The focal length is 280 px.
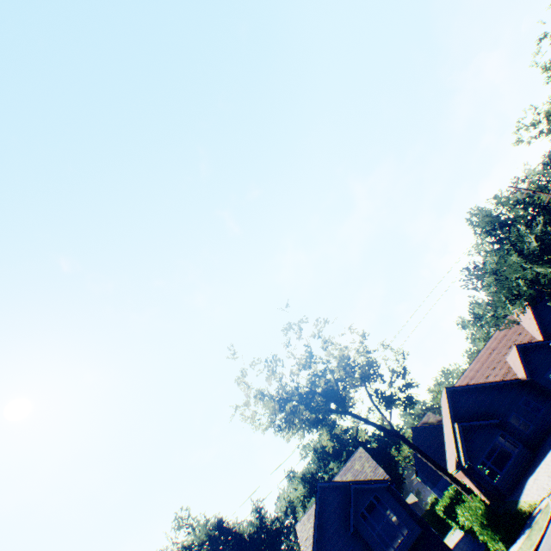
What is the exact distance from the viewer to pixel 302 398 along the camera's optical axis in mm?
22688

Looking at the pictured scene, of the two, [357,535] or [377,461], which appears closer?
[357,535]

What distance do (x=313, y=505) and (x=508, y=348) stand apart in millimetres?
28383

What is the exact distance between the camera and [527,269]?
79.4 ft

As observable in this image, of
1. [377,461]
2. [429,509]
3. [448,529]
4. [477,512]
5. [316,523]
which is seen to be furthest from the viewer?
[429,509]

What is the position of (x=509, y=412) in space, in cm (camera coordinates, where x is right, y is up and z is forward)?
(2217, -1302, 2612)

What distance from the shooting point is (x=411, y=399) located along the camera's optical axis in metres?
22.5

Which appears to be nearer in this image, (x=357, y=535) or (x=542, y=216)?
(x=357, y=535)

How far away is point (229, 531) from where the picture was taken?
4897 centimetres

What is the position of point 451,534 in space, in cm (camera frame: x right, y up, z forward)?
(2161, -3175, 3381)

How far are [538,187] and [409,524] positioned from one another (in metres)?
33.2

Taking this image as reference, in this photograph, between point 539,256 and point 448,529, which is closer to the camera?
point 539,256

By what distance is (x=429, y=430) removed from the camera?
52281 mm

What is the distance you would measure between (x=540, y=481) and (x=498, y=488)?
6880 mm

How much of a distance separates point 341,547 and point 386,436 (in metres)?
44.3

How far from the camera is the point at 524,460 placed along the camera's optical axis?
23125 millimetres

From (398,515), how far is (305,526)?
1125 cm

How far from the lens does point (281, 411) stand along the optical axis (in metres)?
23.0

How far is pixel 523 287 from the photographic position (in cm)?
2606

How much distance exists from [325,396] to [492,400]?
56.9 feet

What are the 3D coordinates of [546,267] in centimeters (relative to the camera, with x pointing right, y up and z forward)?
(2334, 71, 2375)

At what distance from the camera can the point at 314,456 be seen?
2527 inches

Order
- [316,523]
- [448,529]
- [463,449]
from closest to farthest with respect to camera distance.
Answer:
[463,449], [316,523], [448,529]
